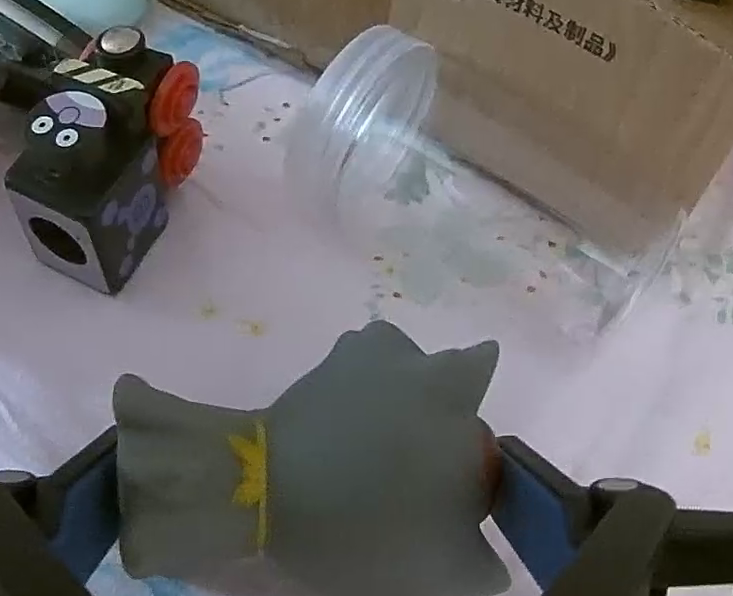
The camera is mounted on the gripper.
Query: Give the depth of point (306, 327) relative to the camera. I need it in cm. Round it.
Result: 19 cm
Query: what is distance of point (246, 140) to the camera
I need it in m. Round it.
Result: 0.22 m
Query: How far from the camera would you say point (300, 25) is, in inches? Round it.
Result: 9 in
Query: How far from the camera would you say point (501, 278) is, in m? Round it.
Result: 0.20 m
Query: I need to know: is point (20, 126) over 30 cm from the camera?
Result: nope
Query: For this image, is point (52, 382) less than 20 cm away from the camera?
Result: yep
